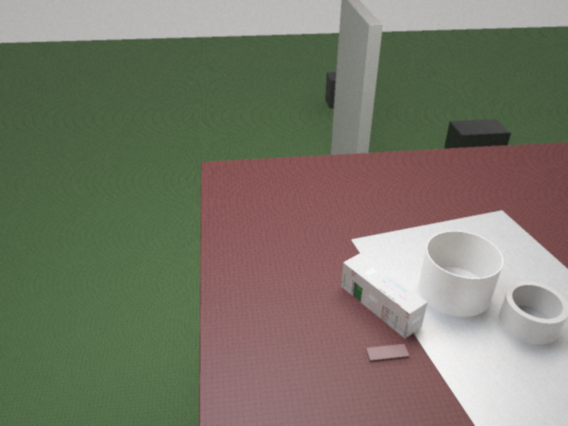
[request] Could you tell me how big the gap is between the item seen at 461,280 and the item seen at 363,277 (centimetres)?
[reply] 4.9 cm
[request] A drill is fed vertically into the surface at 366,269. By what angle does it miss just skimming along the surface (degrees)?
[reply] 90°
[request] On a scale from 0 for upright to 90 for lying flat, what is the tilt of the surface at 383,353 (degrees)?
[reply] 88°
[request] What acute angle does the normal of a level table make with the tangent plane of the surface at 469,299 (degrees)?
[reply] 0°
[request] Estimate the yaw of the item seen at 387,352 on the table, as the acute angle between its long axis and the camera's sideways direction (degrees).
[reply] 8°
